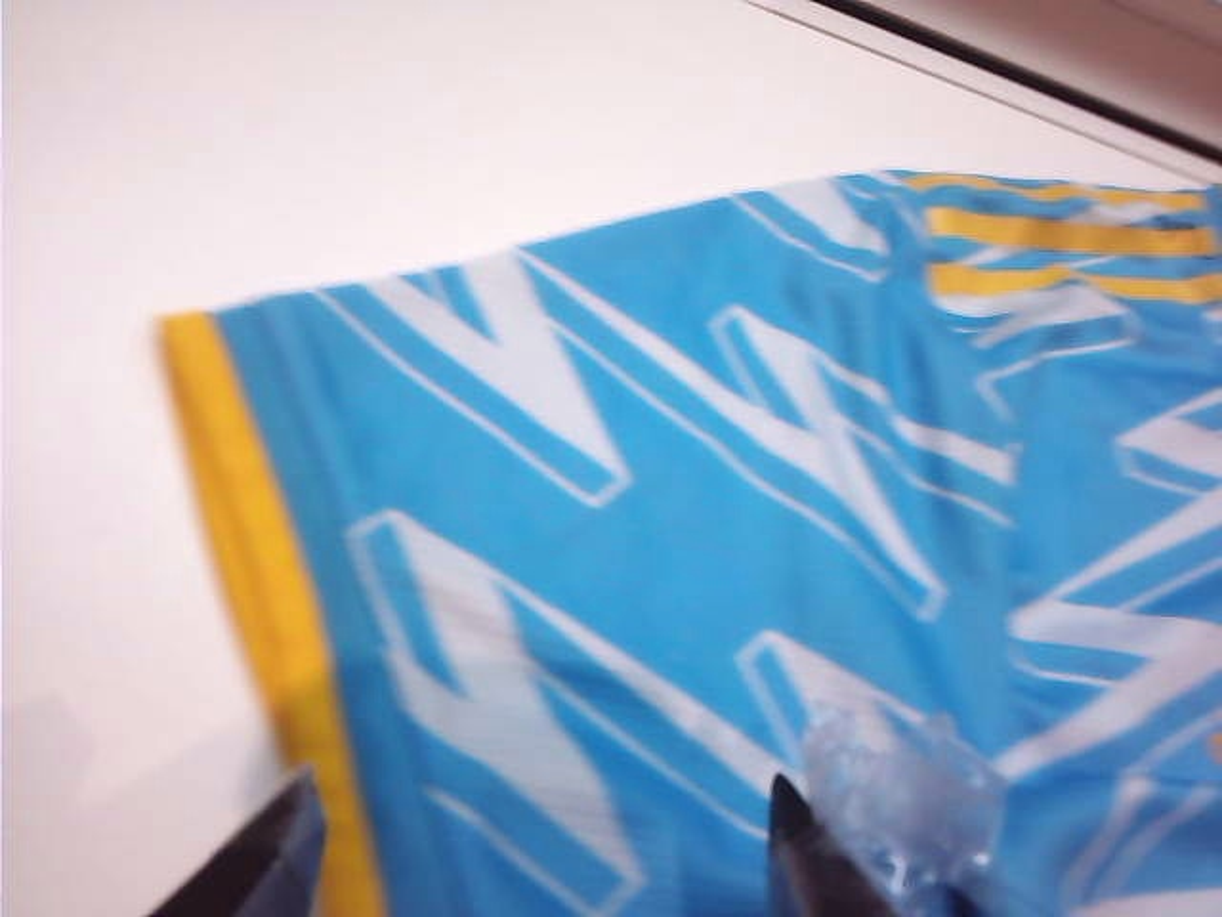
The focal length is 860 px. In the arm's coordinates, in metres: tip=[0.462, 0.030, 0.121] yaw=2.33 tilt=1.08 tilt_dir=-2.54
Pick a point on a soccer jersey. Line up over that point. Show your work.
Soccer jersey: pixel (258, 572)
Going straight down, the gripper lands at: (441, 889)
Offset right in the picture ≈ -0.047 m
Offset up in the picture ≈ 0.057 m
Picture right, in the arm's axes = (cos(yaw), sin(yaw)) = (cos(2.33), sin(2.33)) = (-0.688, 0.725)
Picture up, in the arm's axes = (-sin(yaw), cos(yaw)) = (-0.725, -0.688)
Move = offset right · picture right + offset up · picture up = -0.047 · (-0.688, 0.725) + 0.057 · (-0.725, -0.688) = (-0.009, -0.073) m
New position = tip + move = (0.462, 0.030) + (-0.009, -0.073) = (0.453, -0.043) m
Distance to move = √((-0.009)² + (-0.073)²) = 0.074 m
Lined up already (within 0.02 m)? 0.074 ≥ 0.02, so no
